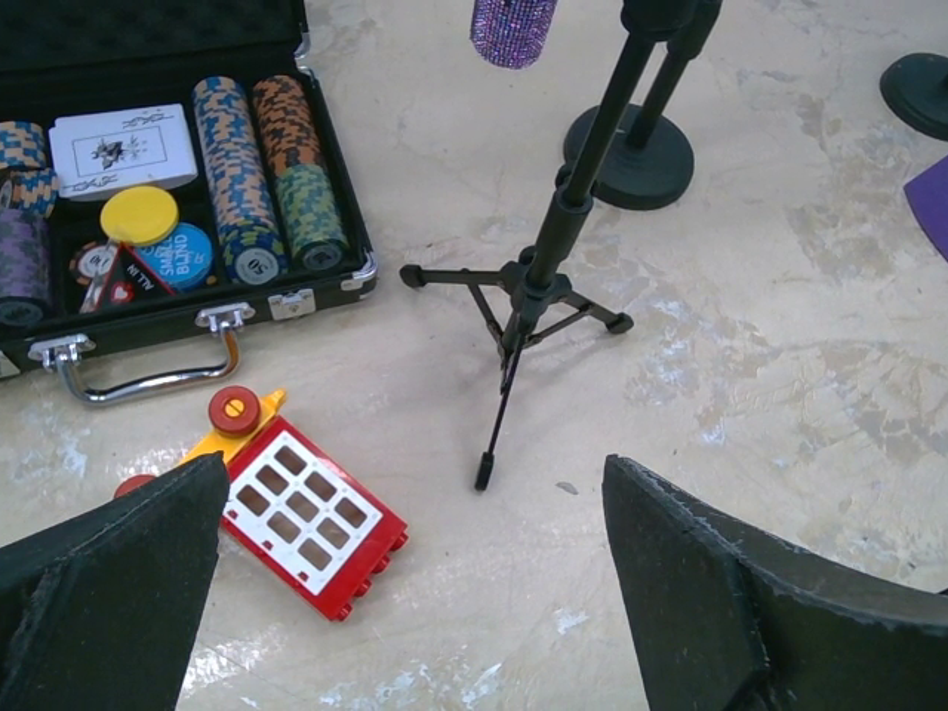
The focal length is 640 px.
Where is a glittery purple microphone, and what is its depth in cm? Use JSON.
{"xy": [520, 33], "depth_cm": 29.7}
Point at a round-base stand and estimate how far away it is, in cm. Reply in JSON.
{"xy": [646, 177], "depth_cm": 51.5}
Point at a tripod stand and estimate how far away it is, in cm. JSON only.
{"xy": [529, 280], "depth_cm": 34.9}
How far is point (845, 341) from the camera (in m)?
0.481
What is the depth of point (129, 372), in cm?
40.7
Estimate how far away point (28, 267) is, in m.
0.385
